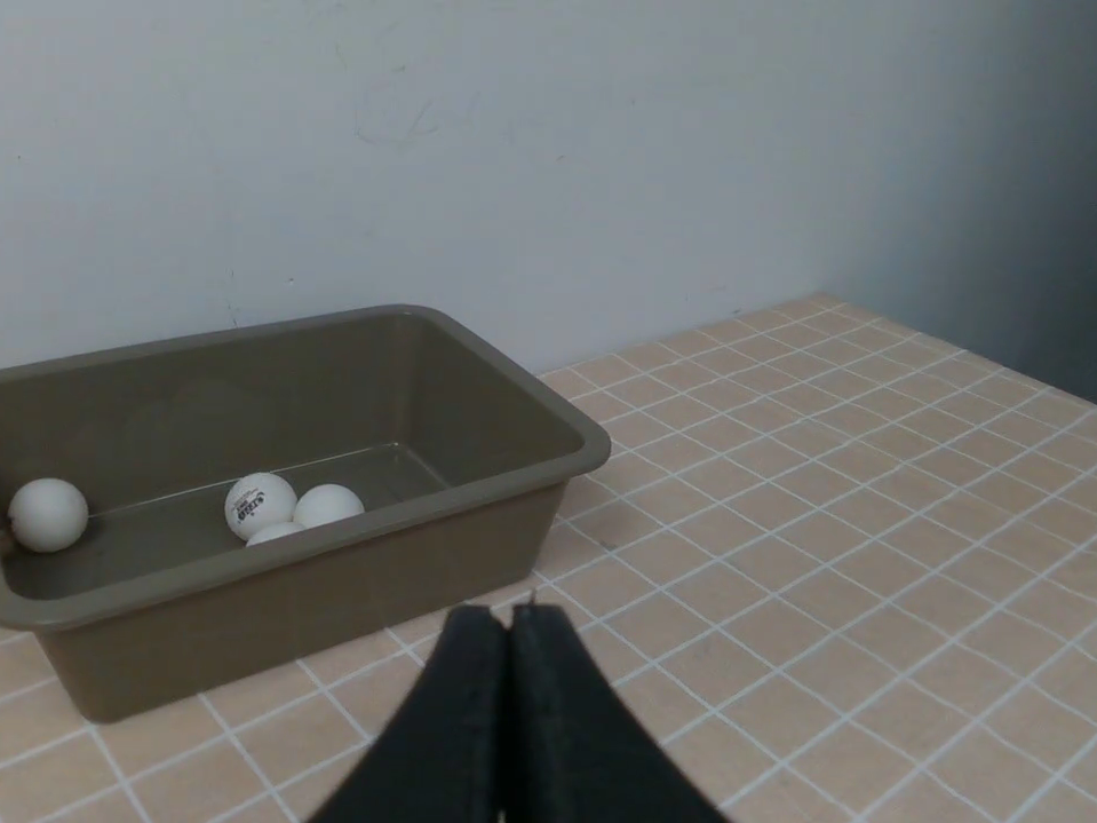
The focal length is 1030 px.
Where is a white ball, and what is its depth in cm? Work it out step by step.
Location: (50, 507)
Edge pixels: (49, 479), (49, 552)
Apparent size = 552 - 479 = 73 px
Physical size ≈ 3.9 cm
Depth = focal length · physical size / apparent size = 1030 · 3.9 / 73 = 55.0 cm
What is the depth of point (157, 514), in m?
0.596
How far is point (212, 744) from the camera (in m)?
0.449
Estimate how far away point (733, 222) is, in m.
0.861
